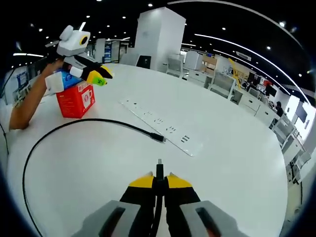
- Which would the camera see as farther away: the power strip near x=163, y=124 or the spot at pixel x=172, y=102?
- The more distant is the spot at pixel x=172, y=102.
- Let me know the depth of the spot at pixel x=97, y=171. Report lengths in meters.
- Depth: 0.142 m.
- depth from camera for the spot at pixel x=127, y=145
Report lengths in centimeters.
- It's roughly 20.0 cm from the lens.
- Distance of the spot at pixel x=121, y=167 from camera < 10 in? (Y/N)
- Y
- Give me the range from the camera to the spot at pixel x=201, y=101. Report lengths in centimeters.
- It's about 44.8 cm away.
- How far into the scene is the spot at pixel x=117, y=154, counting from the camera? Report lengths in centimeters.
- Looks like 17.9 cm.
